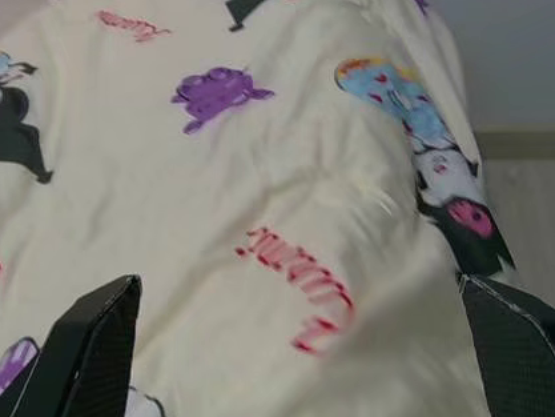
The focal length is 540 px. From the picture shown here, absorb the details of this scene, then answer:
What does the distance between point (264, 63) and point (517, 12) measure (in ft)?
1.646

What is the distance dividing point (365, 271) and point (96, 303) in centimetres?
25.9

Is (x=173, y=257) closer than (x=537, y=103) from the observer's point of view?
Yes

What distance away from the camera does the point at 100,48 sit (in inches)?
26.46

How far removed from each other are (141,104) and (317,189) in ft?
0.807

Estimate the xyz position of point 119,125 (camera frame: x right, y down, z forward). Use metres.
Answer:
(-0.156, -0.081, 0.532)

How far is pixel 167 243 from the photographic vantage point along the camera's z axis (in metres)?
0.381

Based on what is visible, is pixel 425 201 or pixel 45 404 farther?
pixel 425 201

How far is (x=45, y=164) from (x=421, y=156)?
0.344m

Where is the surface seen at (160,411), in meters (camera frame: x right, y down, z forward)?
(-0.061, 0.104, 0.276)

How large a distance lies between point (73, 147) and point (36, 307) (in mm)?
203

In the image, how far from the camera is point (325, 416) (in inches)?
10.24

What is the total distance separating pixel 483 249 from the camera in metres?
0.427

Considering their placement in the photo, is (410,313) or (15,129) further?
(15,129)

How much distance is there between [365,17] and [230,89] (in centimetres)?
18.9

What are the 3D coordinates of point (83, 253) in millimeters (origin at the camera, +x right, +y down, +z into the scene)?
(-144, 34, 396)

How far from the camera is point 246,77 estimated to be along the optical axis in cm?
54.0

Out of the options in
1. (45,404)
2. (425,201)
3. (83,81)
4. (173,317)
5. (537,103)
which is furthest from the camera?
(537,103)

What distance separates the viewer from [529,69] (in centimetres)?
89.1

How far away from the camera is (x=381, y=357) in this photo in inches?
11.52

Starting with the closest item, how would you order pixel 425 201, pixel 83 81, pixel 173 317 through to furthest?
1. pixel 173 317
2. pixel 425 201
3. pixel 83 81

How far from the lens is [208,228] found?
38.3 centimetres

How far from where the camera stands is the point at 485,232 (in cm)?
44.2
